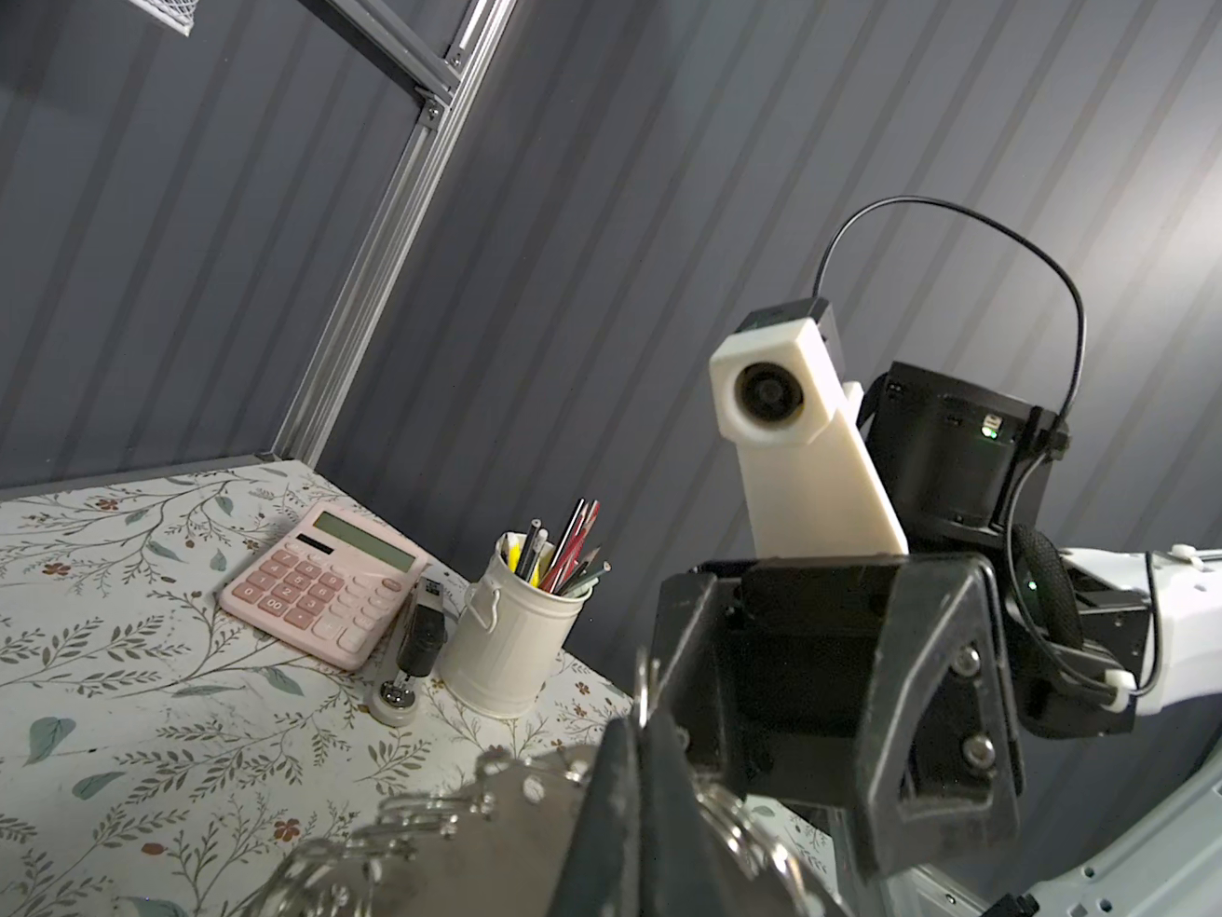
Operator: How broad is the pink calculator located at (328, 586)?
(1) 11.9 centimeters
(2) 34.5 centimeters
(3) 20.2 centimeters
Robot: 1
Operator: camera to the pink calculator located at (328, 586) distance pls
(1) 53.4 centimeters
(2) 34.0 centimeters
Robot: 1
